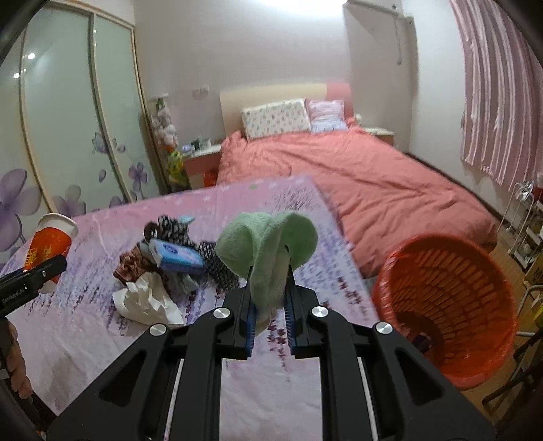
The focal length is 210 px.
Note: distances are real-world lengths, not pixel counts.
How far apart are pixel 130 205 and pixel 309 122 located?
1888 mm

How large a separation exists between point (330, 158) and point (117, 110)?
184.7 centimetres

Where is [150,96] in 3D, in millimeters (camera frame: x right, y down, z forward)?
(-1331, -1373, 1742)

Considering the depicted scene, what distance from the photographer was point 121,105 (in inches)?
52.57

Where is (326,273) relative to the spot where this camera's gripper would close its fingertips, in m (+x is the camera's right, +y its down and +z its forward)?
(0.072, 0.034, 0.136)

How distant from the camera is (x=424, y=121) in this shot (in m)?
2.03

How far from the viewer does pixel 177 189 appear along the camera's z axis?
223.6 centimetres

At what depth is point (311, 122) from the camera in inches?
77.26

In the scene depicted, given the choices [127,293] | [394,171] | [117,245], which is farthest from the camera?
[394,171]

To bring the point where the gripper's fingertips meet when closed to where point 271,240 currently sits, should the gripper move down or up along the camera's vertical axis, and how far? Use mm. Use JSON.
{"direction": "up", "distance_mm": 28}

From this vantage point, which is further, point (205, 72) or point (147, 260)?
point (205, 72)

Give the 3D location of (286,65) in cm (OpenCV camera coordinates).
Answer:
(16.6, -167.4, 180.3)

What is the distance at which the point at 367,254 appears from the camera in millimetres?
614

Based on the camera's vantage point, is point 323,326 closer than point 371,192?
Yes

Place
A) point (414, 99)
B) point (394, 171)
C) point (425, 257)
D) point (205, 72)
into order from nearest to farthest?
1. point (425, 257)
2. point (394, 171)
3. point (205, 72)
4. point (414, 99)

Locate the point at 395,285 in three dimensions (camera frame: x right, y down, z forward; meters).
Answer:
(0.232, 0.121, 0.330)

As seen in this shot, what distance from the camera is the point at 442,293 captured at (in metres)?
0.32

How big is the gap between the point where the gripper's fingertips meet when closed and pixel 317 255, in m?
0.18

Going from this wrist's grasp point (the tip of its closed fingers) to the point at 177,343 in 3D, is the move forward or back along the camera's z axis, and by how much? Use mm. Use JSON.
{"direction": "back", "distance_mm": 68}

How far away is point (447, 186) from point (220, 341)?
1.35m

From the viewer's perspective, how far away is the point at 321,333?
0.223 feet

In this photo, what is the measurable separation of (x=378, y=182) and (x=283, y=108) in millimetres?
1351

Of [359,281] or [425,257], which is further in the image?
[425,257]

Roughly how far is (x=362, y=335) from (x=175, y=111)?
246.9 centimetres

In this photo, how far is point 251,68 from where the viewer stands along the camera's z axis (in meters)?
1.78

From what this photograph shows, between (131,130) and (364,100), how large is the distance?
2.62m

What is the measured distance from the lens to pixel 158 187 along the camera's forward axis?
84.57 inches
